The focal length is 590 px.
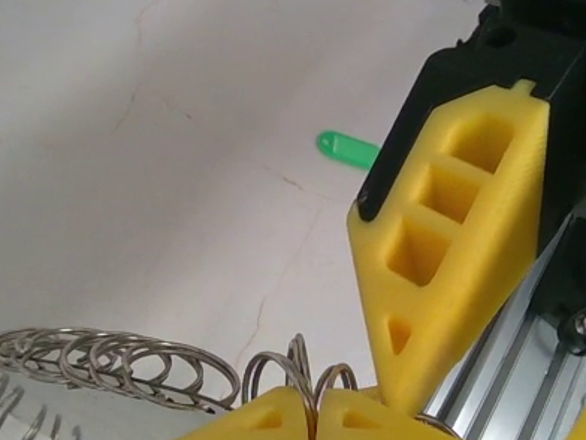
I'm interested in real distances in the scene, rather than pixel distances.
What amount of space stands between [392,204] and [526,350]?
1.027 ft

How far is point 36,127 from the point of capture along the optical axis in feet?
1.08

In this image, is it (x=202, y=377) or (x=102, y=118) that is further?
(x=102, y=118)

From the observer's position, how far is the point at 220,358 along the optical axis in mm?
310

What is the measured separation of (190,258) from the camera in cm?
33.0

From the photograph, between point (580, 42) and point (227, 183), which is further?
point (227, 183)

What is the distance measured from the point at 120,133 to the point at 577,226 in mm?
317

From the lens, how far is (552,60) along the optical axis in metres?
0.11

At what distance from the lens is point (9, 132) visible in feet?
1.07

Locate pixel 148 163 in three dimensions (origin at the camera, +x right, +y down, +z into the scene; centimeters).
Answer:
(-8.4, -3.3, 34.4)

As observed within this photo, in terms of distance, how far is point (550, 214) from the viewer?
0.13m

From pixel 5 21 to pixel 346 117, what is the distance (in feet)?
0.72

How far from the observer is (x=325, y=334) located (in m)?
0.34

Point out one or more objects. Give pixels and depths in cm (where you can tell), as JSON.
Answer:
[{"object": "keyring", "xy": [81, 370]}, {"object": "green tag", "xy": [346, 150], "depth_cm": 38.5}]

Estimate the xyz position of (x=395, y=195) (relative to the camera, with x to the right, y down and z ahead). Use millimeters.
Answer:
(19, -5, 111)

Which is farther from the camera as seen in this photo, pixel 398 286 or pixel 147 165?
pixel 147 165

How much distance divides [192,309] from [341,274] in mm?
92

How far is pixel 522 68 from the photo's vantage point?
10.9 centimetres
